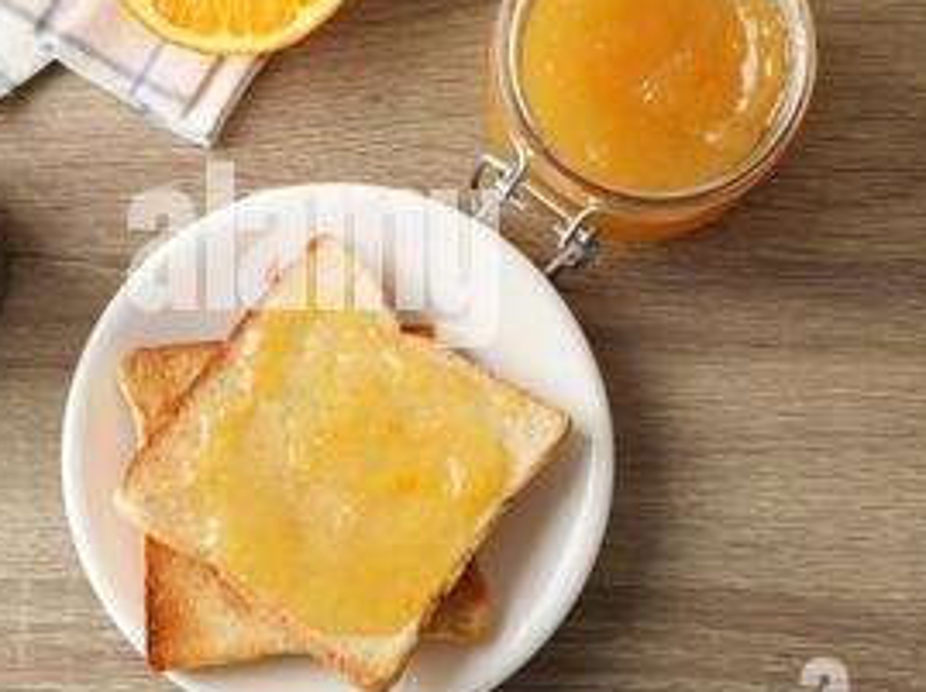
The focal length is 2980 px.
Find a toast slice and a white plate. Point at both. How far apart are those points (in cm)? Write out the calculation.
Toast slice: pixel (339, 466), depth ≈ 90.1 cm
White plate: pixel (421, 290), depth ≈ 93.0 cm
Offset across the image ≈ 5.9 cm
Depth offset = 93.0 - 90.1 = 2.9 cm
Straight-line distance = √(offset across the image² + depth offset²) = √(5.9² + 2.9²) = 6.6 cm
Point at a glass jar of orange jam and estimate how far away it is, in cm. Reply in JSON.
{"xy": [652, 67], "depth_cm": 90.6}
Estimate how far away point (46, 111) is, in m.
0.950
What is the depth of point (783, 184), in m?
0.949
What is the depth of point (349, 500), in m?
0.899
